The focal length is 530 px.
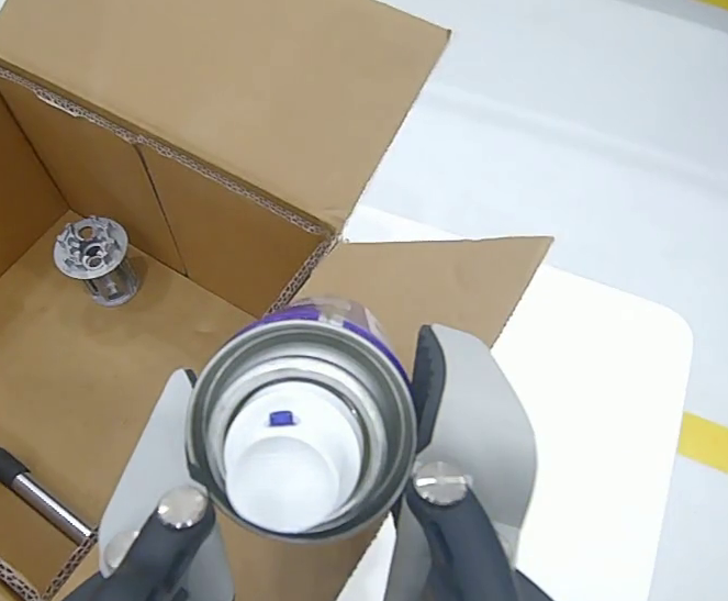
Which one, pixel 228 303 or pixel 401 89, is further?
pixel 228 303

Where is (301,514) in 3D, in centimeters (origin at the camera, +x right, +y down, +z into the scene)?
(-1.1, 3.5, 8.1)

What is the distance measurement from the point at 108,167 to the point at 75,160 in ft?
0.14

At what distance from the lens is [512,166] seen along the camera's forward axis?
4.686 ft

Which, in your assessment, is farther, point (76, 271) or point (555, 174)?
point (555, 174)

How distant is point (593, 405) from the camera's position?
1.390 feet

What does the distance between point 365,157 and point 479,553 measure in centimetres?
25.1

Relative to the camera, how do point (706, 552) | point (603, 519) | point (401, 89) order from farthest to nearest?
point (706, 552) > point (603, 519) > point (401, 89)

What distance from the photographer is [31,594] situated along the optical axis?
200 mm

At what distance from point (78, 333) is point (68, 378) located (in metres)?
0.04

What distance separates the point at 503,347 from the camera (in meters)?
0.44

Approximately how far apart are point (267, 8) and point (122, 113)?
110 mm

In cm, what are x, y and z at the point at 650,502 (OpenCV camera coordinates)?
(20.7, 15.2, 39.0)

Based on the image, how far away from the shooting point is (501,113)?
153.0cm

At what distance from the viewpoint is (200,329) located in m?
0.43

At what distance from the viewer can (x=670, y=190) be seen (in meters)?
1.43

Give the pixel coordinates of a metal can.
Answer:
(302,431)

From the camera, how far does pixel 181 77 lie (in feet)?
1.06
